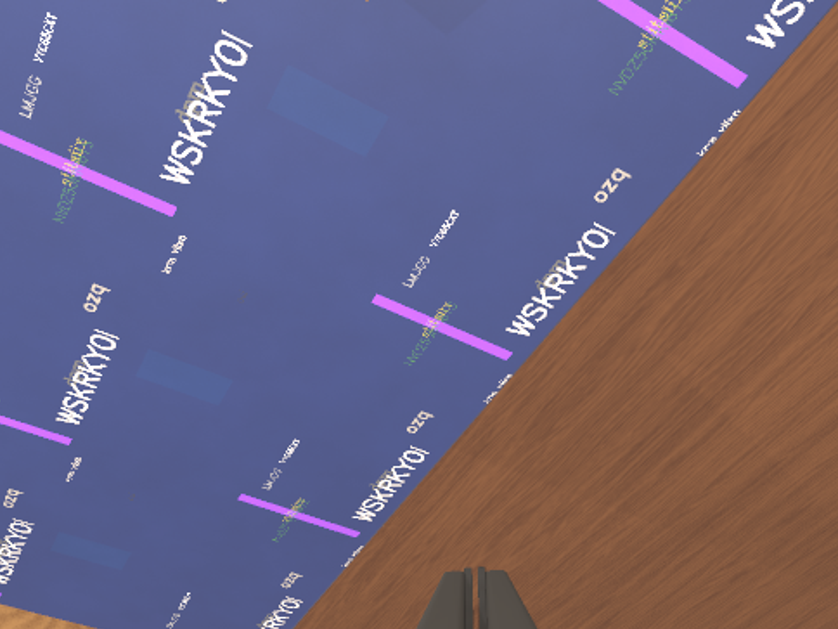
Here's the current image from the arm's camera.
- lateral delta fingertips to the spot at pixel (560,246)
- 1.6 inches right
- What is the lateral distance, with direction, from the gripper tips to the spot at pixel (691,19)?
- 3.2 inches right
